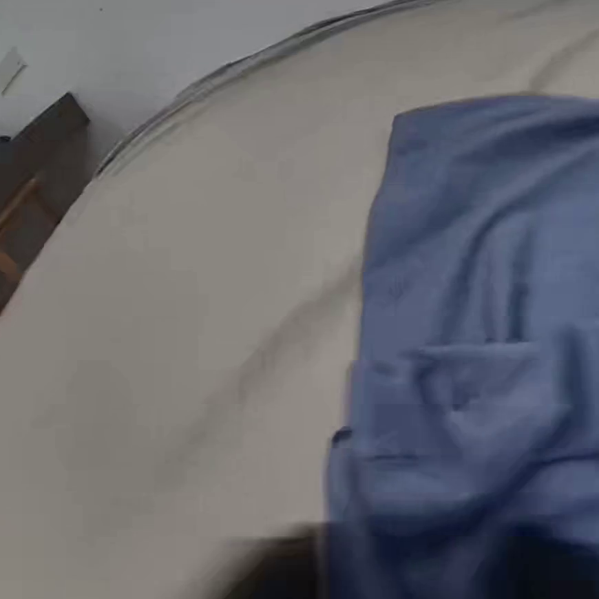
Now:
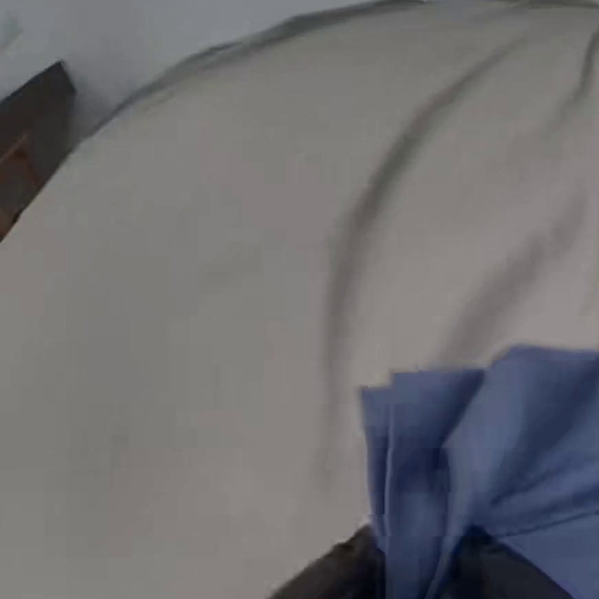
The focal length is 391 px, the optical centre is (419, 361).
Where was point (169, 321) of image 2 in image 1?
[107, 562]
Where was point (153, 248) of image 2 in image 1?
[95, 410]
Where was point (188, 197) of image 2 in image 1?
[134, 320]
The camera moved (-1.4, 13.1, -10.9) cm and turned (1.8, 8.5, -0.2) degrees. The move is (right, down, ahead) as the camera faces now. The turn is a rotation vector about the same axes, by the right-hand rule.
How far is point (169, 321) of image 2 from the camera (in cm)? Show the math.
Match in image 1: (107, 562)
Lens distortion: too large to triangulate
Depth by eye ≈ 21.9 cm
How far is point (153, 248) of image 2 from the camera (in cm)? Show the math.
Match in image 1: (95, 410)
Lens distortion: too large to triangulate
Depth by eye ≈ 27.0 cm
